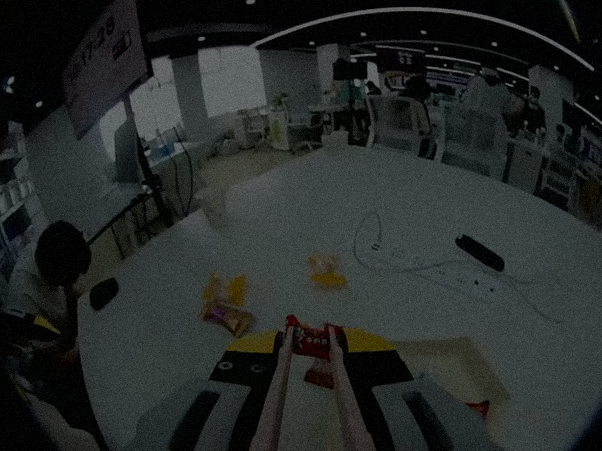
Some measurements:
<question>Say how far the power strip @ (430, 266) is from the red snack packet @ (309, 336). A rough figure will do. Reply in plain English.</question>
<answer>Straight-line distance, the power strip @ (430, 266) to the red snack packet @ (309, 336): 0.29 meters.</answer>
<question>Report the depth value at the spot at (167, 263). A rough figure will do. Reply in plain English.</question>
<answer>The spot at (167, 263) is at a depth of 0.41 meters.</answer>
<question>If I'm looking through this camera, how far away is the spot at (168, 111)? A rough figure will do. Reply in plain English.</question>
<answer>The spot at (168, 111) lies at roughly 3.34 meters from the camera.</answer>
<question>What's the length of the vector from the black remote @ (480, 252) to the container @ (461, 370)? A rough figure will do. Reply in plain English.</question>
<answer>The vector from the black remote @ (480, 252) to the container @ (461, 370) has a length of 0.23 meters.</answer>
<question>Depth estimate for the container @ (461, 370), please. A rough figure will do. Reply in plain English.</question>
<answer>The container @ (461, 370) is at a depth of 0.16 meters.</answer>
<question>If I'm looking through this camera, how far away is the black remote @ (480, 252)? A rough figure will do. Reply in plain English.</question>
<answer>The camera's distance to the black remote @ (480, 252) comes out to 0.30 meters.</answer>
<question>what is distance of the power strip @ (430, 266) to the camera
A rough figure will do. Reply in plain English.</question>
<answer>The camera's distance to the power strip @ (430, 266) comes out to 0.32 meters.</answer>
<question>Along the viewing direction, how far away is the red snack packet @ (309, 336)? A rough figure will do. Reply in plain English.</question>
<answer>Seen from the camera, the red snack packet @ (309, 336) lies at a depth of 0.13 meters.</answer>
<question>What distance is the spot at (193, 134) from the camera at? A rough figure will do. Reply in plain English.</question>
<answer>From the viewpoint of this photo, the spot at (193, 134) is 3.95 meters away.</answer>
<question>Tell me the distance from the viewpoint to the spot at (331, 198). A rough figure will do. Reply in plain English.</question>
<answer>The photo places the spot at (331, 198) at a depth of 0.55 meters.</answer>
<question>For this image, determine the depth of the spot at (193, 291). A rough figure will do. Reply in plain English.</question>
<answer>The camera sees the spot at (193, 291) at a depth of 0.34 meters.</answer>
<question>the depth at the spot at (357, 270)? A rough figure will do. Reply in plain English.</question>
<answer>Along the camera's viewing axis, the spot at (357, 270) is 0.34 meters out.</answer>
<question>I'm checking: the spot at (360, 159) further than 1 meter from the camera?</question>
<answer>No</answer>
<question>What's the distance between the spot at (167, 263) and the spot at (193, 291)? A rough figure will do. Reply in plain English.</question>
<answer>The segment joining the spot at (167, 263) and the spot at (193, 291) has a length of 0.13 meters.</answer>
